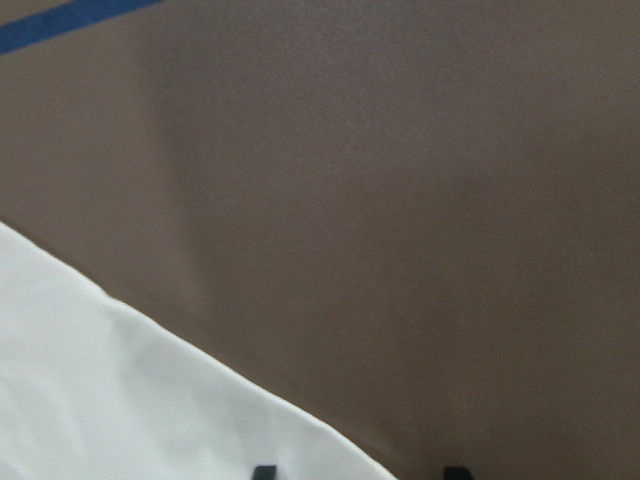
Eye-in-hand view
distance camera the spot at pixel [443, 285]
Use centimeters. 15.0
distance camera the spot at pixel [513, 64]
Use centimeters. 14.5
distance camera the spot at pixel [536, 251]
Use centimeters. 14.6
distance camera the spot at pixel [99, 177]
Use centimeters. 16.4
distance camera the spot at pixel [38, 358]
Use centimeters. 16.8
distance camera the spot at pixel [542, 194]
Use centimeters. 14.5
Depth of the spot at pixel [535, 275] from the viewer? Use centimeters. 14.6
